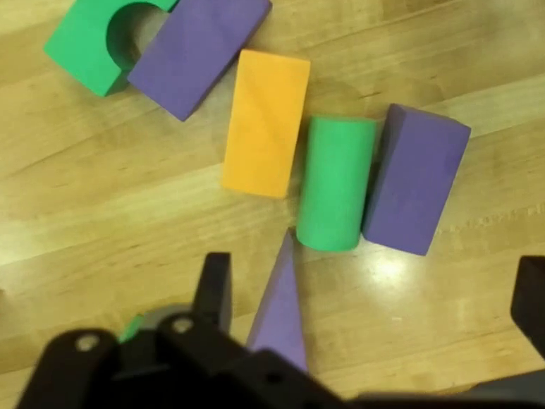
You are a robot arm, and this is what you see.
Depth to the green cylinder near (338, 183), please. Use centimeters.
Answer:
28cm
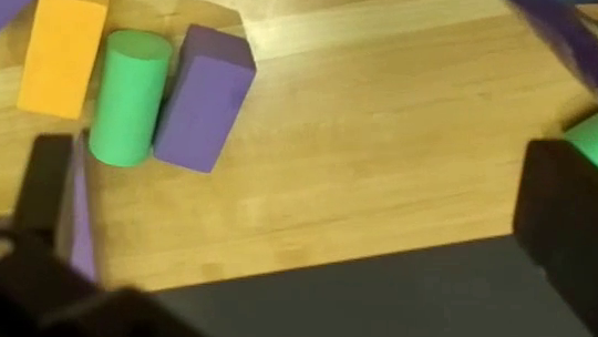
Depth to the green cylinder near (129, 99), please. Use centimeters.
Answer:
44cm
